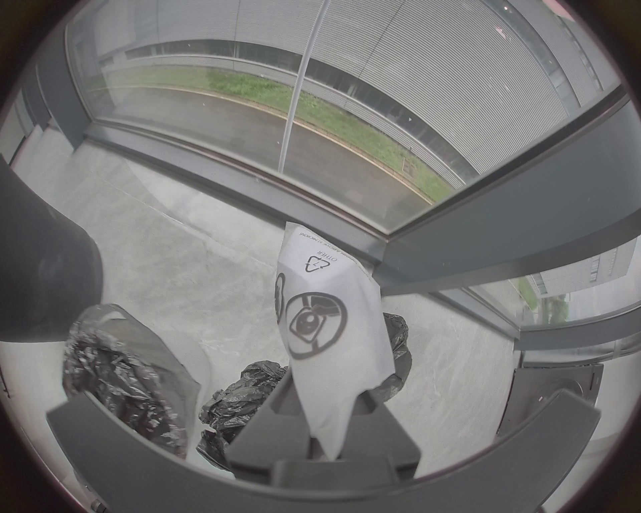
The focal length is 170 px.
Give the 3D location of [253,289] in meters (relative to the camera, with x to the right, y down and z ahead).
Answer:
(-0.161, 0.075, 0.408)

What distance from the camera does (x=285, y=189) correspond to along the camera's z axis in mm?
444

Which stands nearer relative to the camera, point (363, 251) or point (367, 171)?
point (367, 171)

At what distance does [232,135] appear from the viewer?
34.4 cm

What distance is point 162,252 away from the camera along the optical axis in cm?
35.2

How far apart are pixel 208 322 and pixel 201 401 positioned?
8.02 inches

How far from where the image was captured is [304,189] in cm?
44.9

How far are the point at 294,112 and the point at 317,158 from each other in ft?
0.368

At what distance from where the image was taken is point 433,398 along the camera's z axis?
1.594 feet

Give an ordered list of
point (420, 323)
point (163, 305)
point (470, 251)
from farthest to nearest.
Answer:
point (420, 323) → point (163, 305) → point (470, 251)

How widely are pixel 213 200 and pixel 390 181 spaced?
450 mm

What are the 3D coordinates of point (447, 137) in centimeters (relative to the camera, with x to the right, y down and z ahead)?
(21.1, -19.9, 20.8)

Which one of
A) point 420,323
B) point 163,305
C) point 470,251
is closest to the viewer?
point 470,251

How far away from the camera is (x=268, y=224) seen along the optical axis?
0.456 metres

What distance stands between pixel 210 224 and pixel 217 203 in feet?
0.206

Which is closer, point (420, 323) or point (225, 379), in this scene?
point (225, 379)

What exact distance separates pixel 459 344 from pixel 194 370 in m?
0.958

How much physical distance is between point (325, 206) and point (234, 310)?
355mm

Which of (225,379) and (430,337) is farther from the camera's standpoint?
(430,337)

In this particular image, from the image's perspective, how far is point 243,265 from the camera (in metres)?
0.413

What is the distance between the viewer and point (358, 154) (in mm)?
310

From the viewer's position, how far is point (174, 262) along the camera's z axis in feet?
1.174

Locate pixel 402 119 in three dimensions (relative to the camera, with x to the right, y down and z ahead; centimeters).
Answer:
(13.5, -22.4, 21.7)
